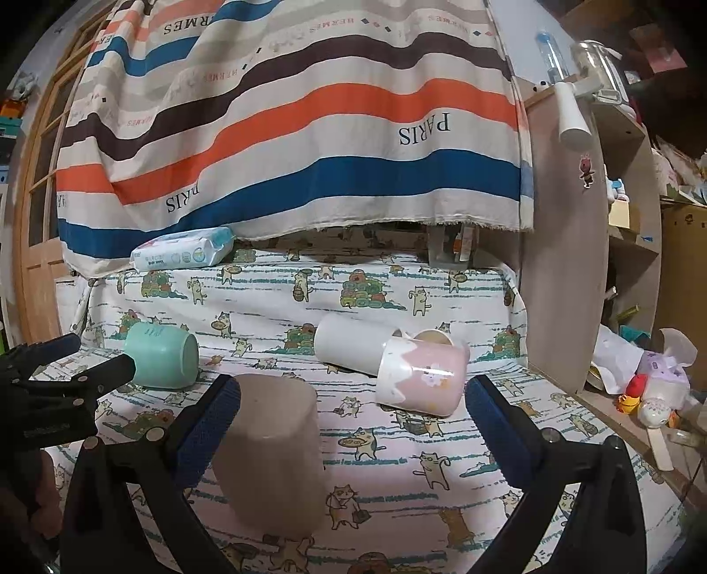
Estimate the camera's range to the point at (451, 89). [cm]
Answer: 32.4
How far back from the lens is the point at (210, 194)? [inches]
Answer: 18.2
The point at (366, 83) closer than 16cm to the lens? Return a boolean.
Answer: false
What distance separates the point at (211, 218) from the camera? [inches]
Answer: 19.1
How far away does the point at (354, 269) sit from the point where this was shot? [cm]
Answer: 43.8
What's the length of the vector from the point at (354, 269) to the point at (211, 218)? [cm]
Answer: 31.7
